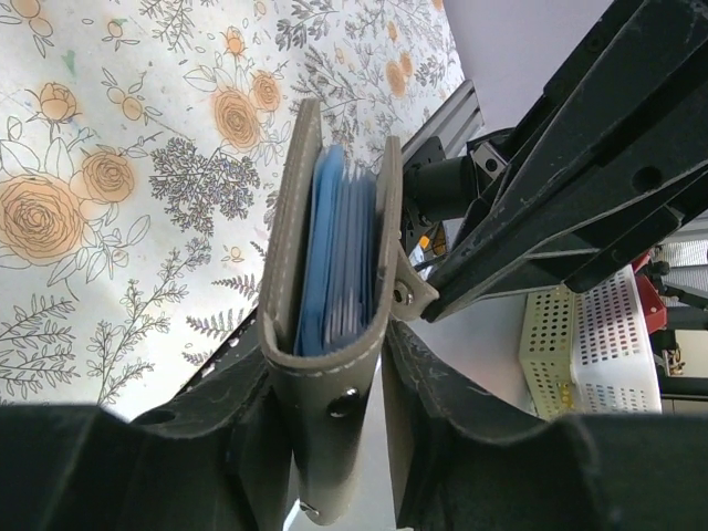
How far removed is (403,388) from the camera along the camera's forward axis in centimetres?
9.6

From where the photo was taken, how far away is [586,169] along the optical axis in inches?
5.98

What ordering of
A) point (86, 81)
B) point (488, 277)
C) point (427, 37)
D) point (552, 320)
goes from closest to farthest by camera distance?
point (488, 277), point (86, 81), point (427, 37), point (552, 320)

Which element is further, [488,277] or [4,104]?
[4,104]

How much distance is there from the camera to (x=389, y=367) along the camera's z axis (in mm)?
122

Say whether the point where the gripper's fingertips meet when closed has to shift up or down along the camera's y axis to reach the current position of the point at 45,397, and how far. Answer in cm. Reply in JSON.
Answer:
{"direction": "down", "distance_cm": 3.8}

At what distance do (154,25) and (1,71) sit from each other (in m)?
0.094

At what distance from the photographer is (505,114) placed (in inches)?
29.70

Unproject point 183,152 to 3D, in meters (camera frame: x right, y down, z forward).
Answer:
(-0.102, -0.067, 0.281)

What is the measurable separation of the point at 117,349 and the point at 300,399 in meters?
0.186

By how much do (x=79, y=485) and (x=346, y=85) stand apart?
0.444m

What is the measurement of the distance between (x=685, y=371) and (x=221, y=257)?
21.614 feet

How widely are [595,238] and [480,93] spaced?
63.8 cm

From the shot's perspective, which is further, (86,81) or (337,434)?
(86,81)

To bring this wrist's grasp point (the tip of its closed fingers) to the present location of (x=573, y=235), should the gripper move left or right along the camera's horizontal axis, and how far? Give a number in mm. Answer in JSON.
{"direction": "right", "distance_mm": 85}

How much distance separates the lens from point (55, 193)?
8.63 inches

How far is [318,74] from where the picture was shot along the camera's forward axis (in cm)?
40.2

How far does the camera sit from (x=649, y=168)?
0.482 ft

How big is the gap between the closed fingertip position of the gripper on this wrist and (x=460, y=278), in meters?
0.042

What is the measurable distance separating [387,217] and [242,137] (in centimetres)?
24.7

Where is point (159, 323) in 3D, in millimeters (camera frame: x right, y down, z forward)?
(-106, 32, 257)

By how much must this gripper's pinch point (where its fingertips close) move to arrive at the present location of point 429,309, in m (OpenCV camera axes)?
(0.028, -0.006, 0.008)

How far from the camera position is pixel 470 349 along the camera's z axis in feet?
2.031

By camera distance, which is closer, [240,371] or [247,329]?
[240,371]

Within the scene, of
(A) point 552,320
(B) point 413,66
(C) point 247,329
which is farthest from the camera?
(A) point 552,320

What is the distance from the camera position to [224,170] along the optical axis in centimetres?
30.6

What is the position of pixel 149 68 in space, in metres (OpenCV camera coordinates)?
(-0.115, -0.112, 0.267)
